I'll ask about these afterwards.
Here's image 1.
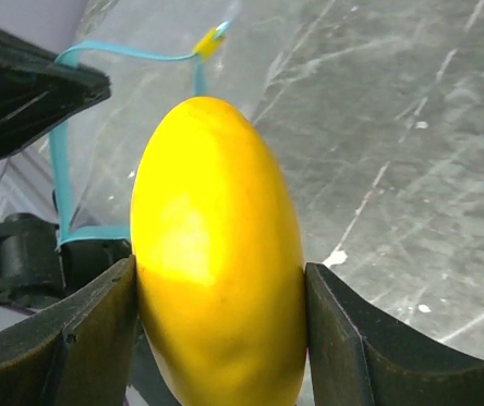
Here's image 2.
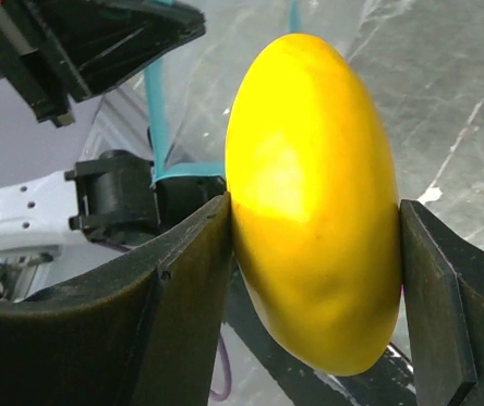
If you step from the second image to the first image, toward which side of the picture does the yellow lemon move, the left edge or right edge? left edge
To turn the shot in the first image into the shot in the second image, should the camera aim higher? no
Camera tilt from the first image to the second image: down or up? down
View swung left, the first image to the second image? yes
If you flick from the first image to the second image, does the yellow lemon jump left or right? right
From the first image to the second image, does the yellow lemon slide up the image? yes
